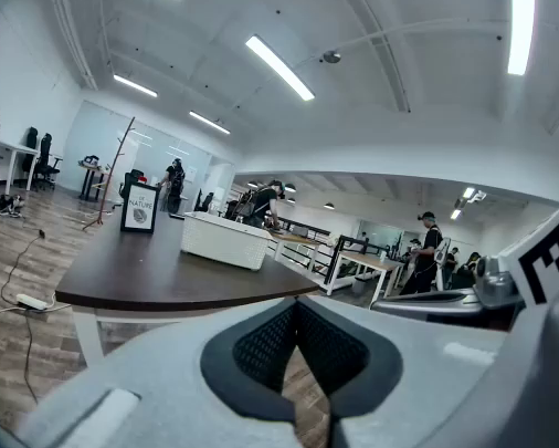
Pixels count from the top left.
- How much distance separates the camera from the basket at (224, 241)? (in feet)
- Roughly 2.1 ft from the viewpoint.
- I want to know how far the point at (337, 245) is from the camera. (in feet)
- The depth is 8.9 ft.
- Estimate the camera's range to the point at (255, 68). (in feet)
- Roughly 8.5 ft.
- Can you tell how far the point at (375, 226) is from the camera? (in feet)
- 15.1 ft or so.
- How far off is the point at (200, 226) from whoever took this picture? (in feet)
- That's 2.0 ft.
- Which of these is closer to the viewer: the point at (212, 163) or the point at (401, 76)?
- I'd say the point at (401, 76).
